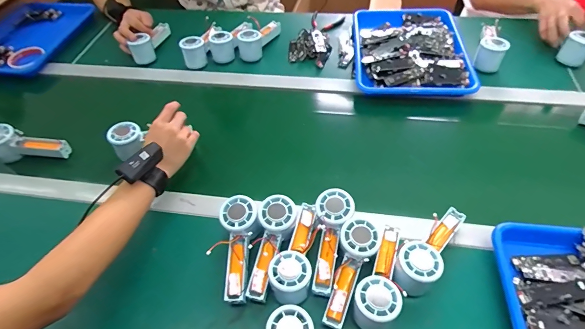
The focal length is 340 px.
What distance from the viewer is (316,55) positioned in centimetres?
83.5

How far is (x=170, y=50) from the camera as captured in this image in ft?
3.119

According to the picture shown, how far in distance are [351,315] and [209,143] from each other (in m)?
1.085

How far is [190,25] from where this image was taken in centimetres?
102.4

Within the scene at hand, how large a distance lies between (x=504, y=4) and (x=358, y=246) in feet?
3.259

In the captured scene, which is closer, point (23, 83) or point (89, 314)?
point (89, 314)

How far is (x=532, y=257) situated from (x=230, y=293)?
1.450ft

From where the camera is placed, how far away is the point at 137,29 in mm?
848

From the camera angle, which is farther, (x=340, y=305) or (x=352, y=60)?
(x=352, y=60)

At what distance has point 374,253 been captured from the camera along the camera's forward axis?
0.477m

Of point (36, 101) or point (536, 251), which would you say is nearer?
point (536, 251)

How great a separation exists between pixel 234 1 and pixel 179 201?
84.9cm

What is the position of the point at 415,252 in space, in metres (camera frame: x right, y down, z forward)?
(0.168, 0.120, 0.465)

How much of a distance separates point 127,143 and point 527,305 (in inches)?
27.37

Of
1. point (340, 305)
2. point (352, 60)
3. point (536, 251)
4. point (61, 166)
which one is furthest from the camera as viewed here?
point (352, 60)

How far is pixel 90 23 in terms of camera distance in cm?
93.2

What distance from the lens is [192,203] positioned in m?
0.601

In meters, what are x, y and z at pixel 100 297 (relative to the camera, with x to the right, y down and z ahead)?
(-0.278, 0.193, 0.495)

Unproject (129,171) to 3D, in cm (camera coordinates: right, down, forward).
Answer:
(-24.3, 1.0, 50.9)

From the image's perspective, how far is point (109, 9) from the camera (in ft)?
2.997

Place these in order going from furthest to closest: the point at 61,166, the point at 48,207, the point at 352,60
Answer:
the point at 352,60 > the point at 61,166 > the point at 48,207

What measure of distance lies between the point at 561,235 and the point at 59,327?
730mm

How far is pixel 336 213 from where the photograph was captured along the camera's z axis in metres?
0.507
